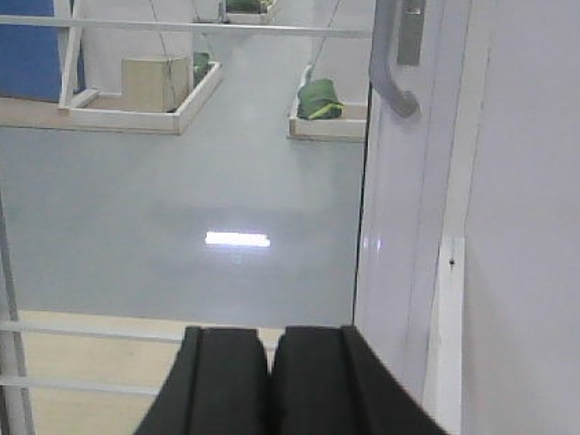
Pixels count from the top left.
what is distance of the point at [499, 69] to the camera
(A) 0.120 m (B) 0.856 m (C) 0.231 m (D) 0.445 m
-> (B) 0.856 m
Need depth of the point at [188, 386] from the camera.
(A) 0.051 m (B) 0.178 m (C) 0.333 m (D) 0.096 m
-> (D) 0.096 m
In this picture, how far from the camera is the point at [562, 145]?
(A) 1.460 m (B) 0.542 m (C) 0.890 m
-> (C) 0.890 m
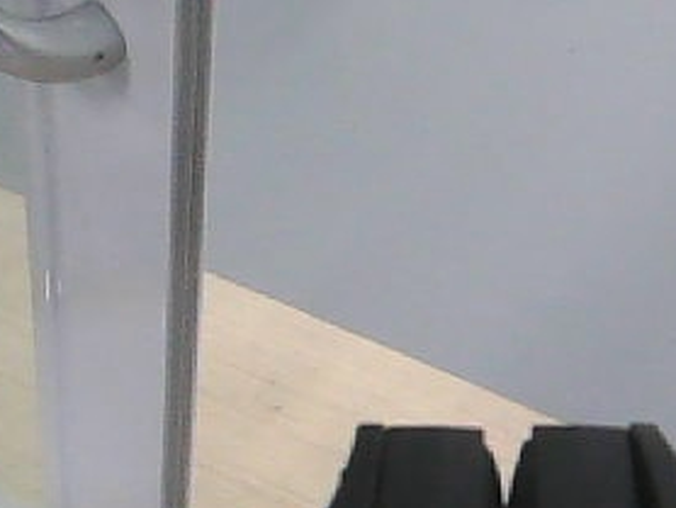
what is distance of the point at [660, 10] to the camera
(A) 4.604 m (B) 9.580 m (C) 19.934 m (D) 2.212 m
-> (D) 2.212 m
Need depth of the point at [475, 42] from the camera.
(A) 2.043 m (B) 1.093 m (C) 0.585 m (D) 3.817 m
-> (A) 2.043 m
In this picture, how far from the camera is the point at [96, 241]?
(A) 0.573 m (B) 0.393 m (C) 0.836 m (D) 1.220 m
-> (A) 0.573 m
